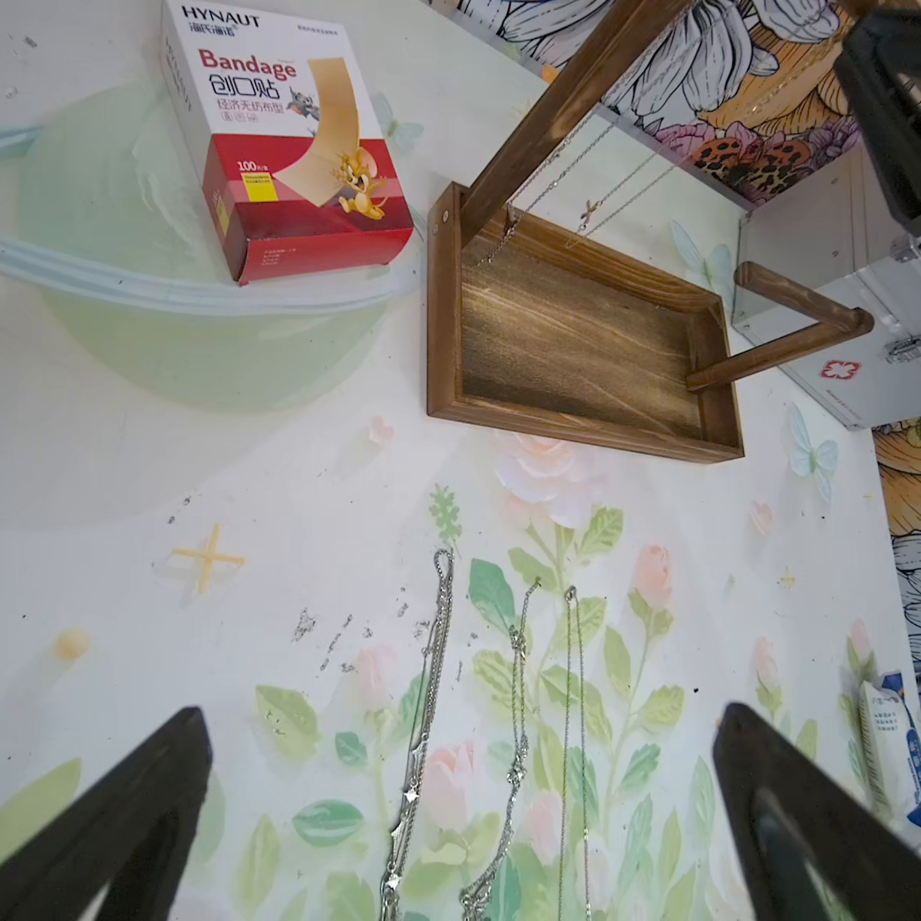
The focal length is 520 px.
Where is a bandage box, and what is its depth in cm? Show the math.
Pixel: (282, 136)
Opposite edges: (193, 159), (369, 99)
Apparent span = √((369 - 193)² + (159 - 99)²) = 186 px
Real span ≈ 11.0 cm
Distance from the camera = focal length × real span / apparent span = 520 × 11.0 / 186 = 30.8 cm
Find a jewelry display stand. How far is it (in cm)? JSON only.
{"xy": [574, 343], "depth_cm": 43.2}
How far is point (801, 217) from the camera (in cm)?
55.4
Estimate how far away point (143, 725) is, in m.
0.237
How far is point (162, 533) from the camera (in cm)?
25.7
